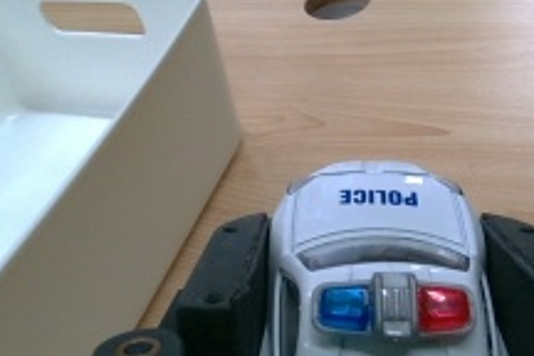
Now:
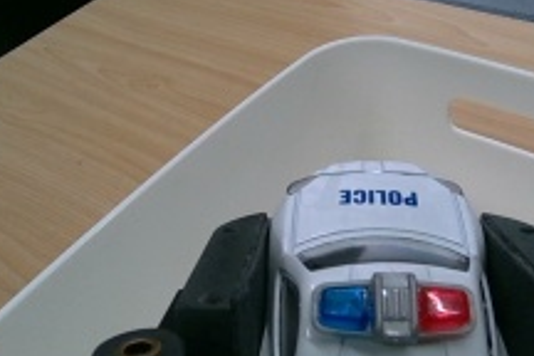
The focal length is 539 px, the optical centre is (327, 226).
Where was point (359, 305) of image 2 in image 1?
moved
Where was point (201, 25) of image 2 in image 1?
out of view
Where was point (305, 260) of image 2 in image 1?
moved
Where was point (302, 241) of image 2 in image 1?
moved
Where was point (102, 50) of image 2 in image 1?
out of view
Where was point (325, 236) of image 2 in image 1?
moved
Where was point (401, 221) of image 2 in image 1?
moved
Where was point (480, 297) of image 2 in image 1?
on the gripper
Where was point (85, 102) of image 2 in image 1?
out of view
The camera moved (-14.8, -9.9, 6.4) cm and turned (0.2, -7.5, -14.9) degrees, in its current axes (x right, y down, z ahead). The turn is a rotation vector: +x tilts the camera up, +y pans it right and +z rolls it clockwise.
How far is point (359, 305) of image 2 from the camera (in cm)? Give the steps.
Match in image 1: it moved, so can't triangulate
Depth: about 7.7 cm
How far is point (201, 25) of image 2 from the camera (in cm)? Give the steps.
Match in image 1: out of view, so can't triangulate
Depth: about 47.6 cm
